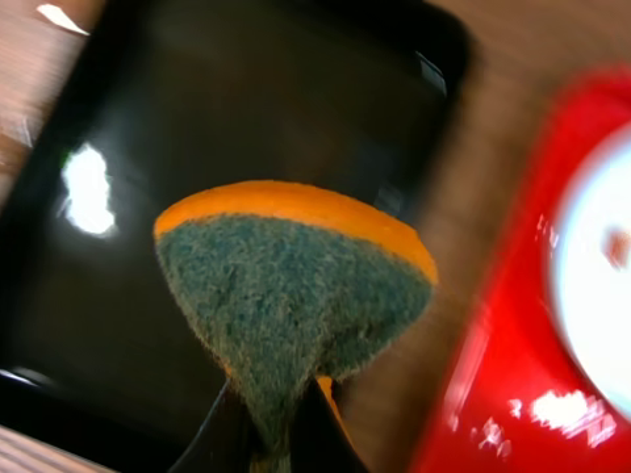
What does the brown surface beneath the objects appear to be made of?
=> It appears to be wood.
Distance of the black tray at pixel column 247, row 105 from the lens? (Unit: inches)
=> I'd say 9.5 inches.
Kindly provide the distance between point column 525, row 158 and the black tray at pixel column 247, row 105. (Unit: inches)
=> Close to 6.7 inches.
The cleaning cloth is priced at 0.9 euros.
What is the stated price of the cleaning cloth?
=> The stated price of the cleaning cloth is 0.9 euros.
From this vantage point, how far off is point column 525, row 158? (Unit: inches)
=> Approximately 10.7 inches.
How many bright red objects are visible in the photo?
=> There is one bright red object visible.
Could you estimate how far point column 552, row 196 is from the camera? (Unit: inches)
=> The depth is 10.7 inches.
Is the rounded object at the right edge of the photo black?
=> No, it is white.
